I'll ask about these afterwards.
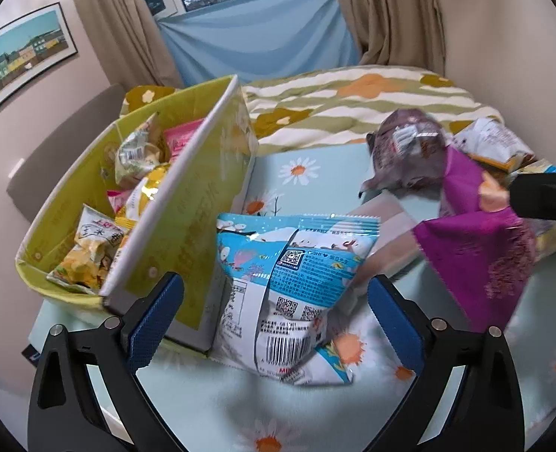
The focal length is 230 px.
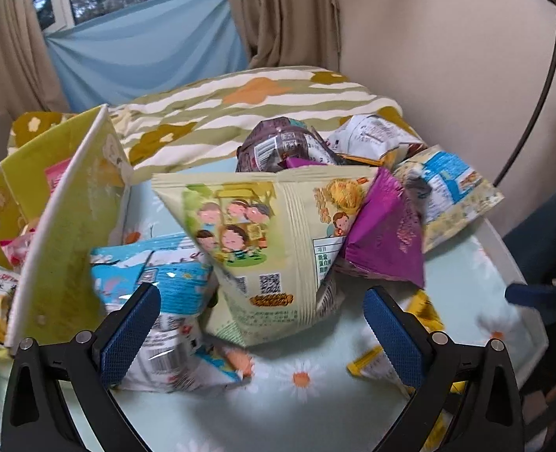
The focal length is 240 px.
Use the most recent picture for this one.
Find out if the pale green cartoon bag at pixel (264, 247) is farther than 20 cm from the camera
no

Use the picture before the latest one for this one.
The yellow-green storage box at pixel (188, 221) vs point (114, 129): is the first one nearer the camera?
yes

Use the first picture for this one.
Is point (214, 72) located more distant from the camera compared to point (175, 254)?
yes

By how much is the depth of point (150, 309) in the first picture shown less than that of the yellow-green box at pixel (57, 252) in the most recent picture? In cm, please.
4.6

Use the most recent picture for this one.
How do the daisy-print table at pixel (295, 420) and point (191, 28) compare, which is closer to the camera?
daisy-print table at pixel (295, 420)

